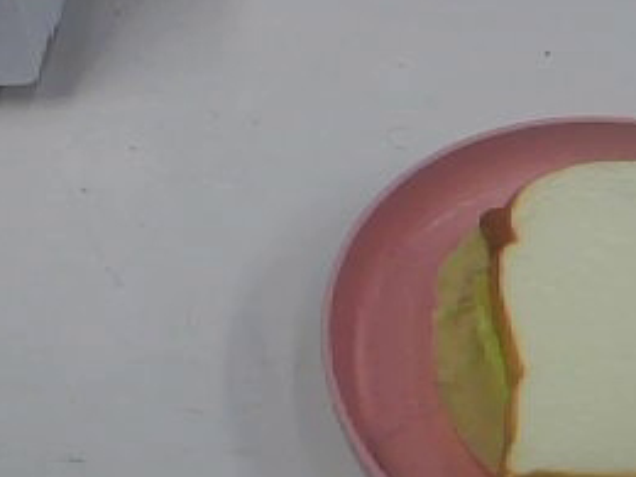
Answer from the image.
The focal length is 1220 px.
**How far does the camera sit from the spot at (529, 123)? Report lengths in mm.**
470

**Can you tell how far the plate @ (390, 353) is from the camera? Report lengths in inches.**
16.5

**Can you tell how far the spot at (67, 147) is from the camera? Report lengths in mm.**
515

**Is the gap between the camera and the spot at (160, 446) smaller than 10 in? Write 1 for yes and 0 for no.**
0

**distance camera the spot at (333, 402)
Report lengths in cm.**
38.2

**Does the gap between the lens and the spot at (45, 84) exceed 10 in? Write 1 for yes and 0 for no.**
1

